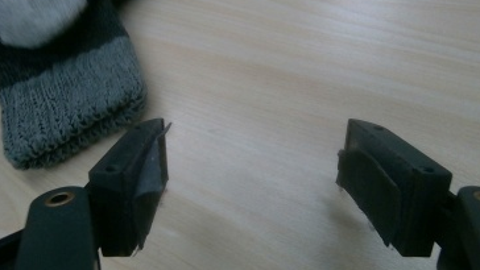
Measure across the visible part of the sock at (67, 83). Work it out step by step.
Actual size ≈ 7.7 cm
Opposite edges: (1, 110), (135, 57)
Apparent size = √((135 − 1)² + (110 − 57)²) = 144 px
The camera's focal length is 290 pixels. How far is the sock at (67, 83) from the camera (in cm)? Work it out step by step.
Depth = focal length × actual size / apparent size = 290 × 7.7 / 144 = 15.5 cm
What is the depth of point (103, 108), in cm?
14.5
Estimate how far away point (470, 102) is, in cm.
12.6
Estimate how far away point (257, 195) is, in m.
0.123
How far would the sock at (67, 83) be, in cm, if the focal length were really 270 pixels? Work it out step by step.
Depth = focal length × actual size / apparent size = 270 × 7.7 / 144 = 14.4 cm
